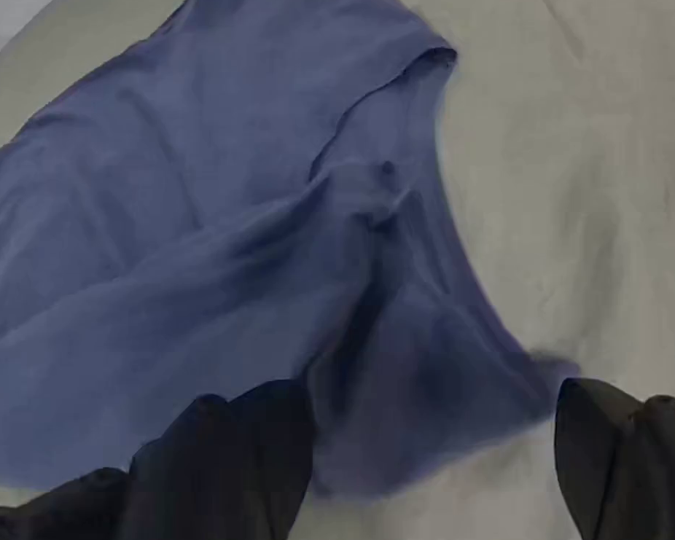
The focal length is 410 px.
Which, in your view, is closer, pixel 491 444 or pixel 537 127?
pixel 491 444

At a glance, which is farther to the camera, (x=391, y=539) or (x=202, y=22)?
(x=202, y=22)

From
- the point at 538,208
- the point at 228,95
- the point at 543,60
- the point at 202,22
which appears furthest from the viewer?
the point at 202,22

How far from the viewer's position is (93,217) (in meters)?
0.257

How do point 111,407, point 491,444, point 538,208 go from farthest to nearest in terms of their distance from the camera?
point 111,407 → point 538,208 → point 491,444

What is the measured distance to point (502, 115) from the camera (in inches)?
7.14

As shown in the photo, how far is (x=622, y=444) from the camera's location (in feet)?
0.261

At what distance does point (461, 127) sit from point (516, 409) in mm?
132

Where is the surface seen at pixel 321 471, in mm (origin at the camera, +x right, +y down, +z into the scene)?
(-9, 78, 153)

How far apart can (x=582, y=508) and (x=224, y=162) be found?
23.1 cm

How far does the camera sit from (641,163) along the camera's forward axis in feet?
0.480

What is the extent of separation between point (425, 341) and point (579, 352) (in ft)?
0.194

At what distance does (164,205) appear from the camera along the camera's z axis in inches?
9.36

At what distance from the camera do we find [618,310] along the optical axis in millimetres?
131

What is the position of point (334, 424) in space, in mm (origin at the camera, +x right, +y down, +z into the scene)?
(-3, 65, 169)

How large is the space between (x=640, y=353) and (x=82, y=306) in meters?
0.319

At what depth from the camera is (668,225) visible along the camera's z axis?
13.3 centimetres

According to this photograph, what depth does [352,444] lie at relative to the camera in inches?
6.09

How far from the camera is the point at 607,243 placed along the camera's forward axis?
14.2cm

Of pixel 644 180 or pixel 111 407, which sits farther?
pixel 111 407

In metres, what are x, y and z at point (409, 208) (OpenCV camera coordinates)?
(0.032, -0.027, 0.180)

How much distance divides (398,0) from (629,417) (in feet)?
0.893

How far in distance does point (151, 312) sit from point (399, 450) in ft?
0.550
